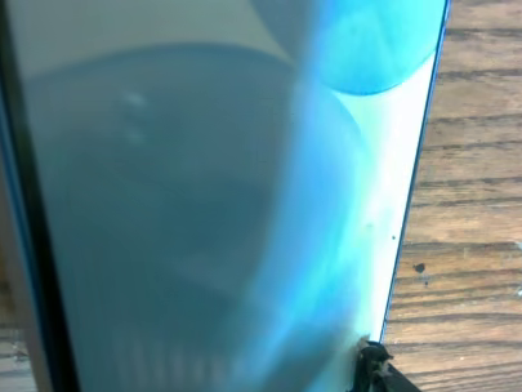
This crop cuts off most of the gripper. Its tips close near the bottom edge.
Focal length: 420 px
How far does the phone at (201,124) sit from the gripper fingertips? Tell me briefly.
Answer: Approximately 5.9 cm.
